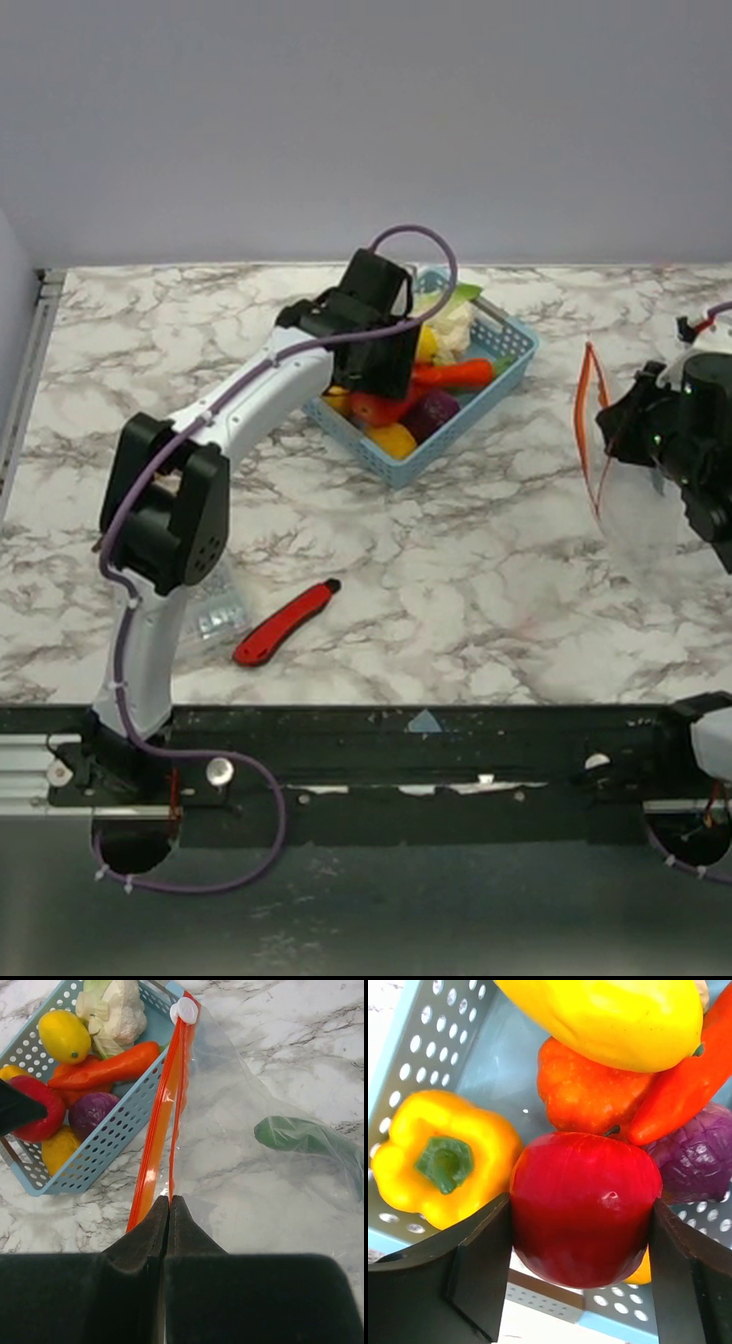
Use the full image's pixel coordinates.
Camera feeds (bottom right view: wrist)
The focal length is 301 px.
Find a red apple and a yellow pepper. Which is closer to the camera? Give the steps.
Red apple: pixel (583, 1201), depth ≈ 11.2 cm
Yellow pepper: pixel (437, 1156), depth ≈ 15.1 cm
Comparison: 11.2 < 15.1
Answer: red apple
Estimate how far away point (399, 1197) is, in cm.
14.8
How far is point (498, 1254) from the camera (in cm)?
11.2
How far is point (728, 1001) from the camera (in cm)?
16.9
